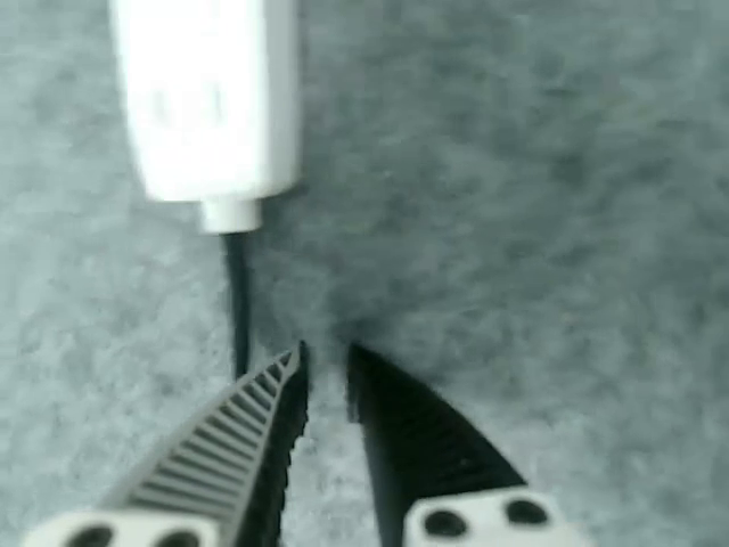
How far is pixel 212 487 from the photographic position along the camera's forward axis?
82mm

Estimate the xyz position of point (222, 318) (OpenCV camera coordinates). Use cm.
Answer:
(-3.6, 1.3, 14.3)

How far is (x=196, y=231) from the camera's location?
0.446 ft

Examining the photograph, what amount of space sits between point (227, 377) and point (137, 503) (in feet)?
0.233

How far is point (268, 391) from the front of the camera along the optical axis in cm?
10.8

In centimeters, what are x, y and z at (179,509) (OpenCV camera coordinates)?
(-2.6, 3.6, 7.8)

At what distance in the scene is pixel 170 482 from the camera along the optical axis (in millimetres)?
82

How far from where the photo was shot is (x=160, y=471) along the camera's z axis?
0.084 m

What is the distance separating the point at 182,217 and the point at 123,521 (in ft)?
0.263

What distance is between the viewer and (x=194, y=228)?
5.33 inches

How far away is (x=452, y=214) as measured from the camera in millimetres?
123

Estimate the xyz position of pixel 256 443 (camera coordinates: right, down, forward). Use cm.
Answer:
(-1.7, 3.1, 9.2)

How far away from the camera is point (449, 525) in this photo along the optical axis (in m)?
0.073

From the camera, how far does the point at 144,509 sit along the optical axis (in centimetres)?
7.7
